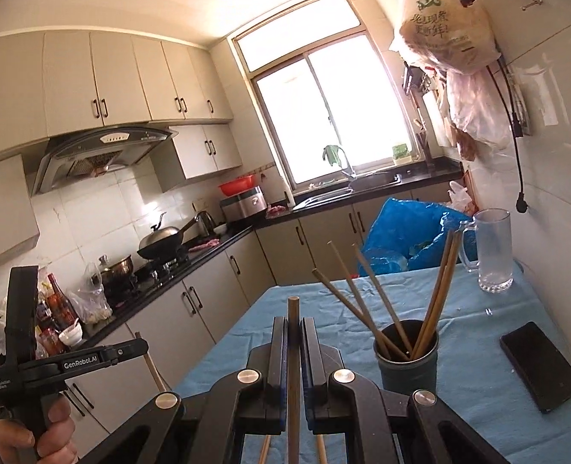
(1) How far is the spot at pixel (x=296, y=131) from where the picture was taken?
Solution: 220 cm
(2) camera to the spot at pixel (x=464, y=313) distance pls
Solution: 38 cm
(3) Is the spot at pixel (x=395, y=240) less than 100 cm from the camera?
Solution: yep
(4) In three-dimensional space, how far apart are the spot at pixel (x=260, y=129) and the spot at pixel (x=464, y=313)?
Solution: 217 cm
